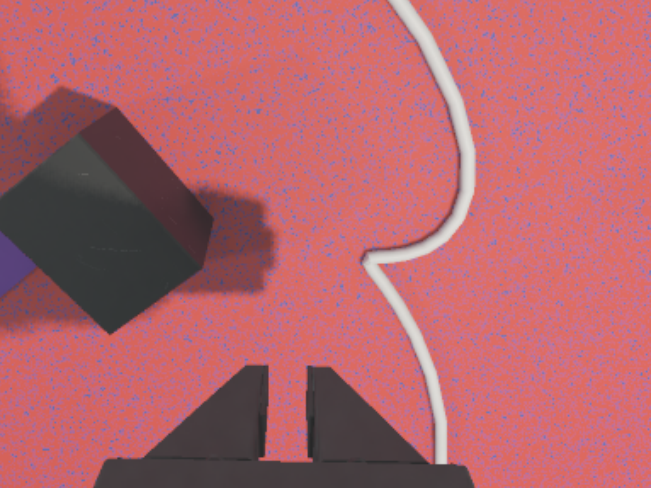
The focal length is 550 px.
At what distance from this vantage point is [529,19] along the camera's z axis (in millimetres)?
234

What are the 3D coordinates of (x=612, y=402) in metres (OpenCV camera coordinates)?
(0.162, 0.089, 0.326)

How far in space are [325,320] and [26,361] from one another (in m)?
0.155

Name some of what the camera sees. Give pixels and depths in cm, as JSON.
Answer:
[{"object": "box", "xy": [107, 221], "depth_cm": 19.3}]

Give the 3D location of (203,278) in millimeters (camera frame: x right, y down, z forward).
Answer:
(-61, 17, 267)

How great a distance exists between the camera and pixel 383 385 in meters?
0.304

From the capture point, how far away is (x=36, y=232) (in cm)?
19.2

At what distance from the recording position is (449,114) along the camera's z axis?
247 mm

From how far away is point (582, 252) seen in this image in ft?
0.931

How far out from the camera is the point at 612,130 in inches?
10.20

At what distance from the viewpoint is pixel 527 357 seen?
1.007ft

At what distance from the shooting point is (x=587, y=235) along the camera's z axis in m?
0.280

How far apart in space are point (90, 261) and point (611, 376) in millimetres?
280
